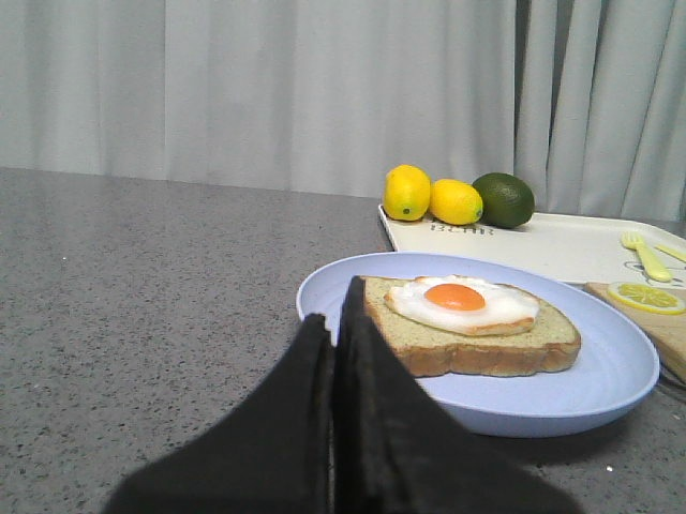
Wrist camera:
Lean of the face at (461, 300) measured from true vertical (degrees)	79°
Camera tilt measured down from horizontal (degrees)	19°
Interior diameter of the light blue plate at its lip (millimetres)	220 millimetres
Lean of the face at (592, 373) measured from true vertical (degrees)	78°
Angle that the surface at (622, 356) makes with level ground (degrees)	48°
